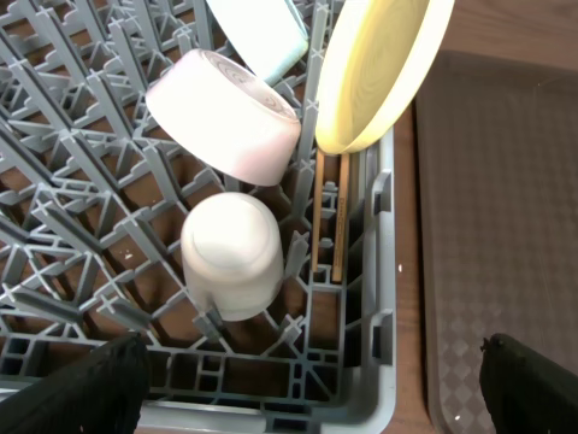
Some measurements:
The camera is separated from the point at (253, 89) by 0.282 m.
In camera coordinates, the point at (193, 118) has a depth of 0.252 m.
The range from the camera to the point at (461, 174) is 0.382 m.
Seen from the camera, the point at (352, 118) lies at a depth of 0.320 m.
The z-distance from the camera to the point at (193, 386) is 0.287 m.
Measured from the camera, the closer of the point at (181, 119) and the point at (13, 258) is the point at (181, 119).
